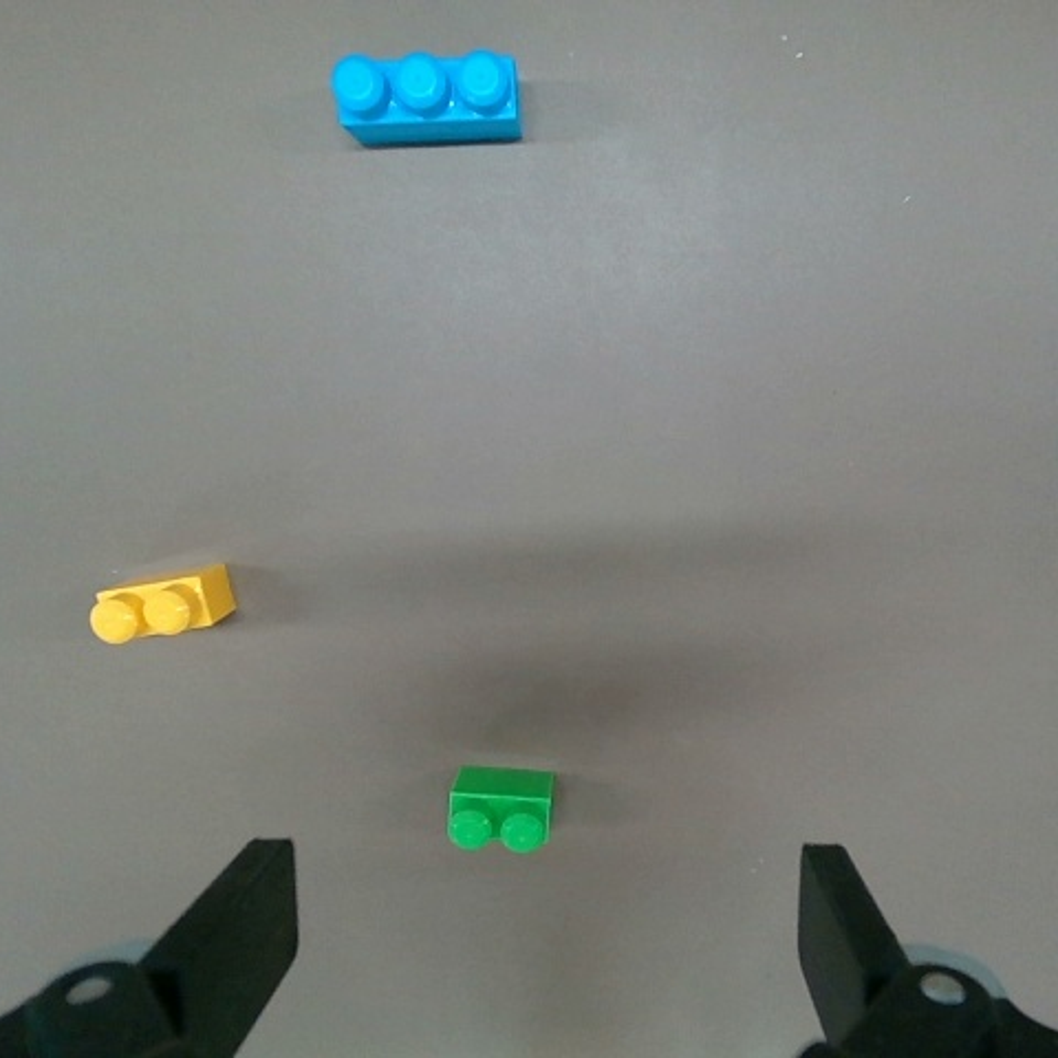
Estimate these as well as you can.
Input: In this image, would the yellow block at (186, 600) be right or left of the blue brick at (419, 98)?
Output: left
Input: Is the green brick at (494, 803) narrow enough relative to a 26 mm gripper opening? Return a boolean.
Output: false
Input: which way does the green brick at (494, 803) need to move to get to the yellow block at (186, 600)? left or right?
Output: left
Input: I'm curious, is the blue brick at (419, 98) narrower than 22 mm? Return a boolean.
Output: false
